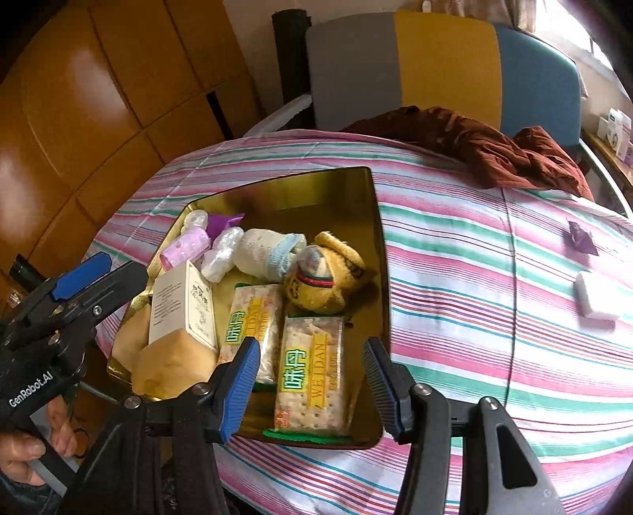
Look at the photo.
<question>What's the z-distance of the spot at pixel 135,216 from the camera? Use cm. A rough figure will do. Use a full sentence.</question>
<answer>The spot at pixel 135,216 appears at a camera distance of 51 centimetres.</answer>
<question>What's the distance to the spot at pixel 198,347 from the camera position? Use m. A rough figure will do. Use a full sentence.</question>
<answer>From where the picture was taken, the spot at pixel 198,347 is about 0.17 metres away.</answer>
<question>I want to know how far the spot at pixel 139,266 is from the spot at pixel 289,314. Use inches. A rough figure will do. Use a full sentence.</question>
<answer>Going straight from the spot at pixel 139,266 to the spot at pixel 289,314 covers 5 inches.</answer>
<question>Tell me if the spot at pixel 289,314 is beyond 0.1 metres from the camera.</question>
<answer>Yes.</answer>
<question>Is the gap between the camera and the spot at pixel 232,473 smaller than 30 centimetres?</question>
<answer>Yes.</answer>
